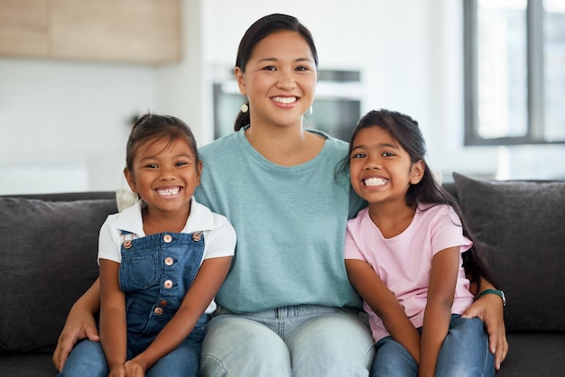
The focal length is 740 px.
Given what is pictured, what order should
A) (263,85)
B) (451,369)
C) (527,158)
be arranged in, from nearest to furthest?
1. (451,369)
2. (263,85)
3. (527,158)

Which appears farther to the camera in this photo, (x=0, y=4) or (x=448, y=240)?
(x=0, y=4)

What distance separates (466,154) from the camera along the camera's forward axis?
5.80 metres

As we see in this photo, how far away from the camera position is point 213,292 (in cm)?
179

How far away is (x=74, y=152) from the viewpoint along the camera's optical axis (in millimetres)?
5234

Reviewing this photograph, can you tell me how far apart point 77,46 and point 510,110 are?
3317mm

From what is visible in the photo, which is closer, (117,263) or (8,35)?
(117,263)

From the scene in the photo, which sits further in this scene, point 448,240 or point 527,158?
point 527,158

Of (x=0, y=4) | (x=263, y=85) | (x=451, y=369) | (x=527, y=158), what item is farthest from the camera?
(x=527, y=158)

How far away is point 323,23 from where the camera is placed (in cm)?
563

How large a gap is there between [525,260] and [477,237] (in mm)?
145

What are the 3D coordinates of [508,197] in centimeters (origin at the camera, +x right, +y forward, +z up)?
(66, 214, -3)

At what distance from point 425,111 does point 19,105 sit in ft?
10.4

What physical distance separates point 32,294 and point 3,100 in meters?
3.31

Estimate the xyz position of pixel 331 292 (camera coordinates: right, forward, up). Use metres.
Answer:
(0.13, 1.91, -0.27)

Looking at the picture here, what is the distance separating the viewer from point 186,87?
5.18 metres

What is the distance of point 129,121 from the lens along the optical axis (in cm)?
540

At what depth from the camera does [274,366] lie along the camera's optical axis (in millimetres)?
1602

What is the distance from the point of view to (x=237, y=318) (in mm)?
1827

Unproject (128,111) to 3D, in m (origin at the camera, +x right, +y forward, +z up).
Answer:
(-1.13, 5.41, 0.57)

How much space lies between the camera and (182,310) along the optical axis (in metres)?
1.72

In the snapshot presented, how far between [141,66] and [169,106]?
1.28ft

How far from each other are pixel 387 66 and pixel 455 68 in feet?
1.85
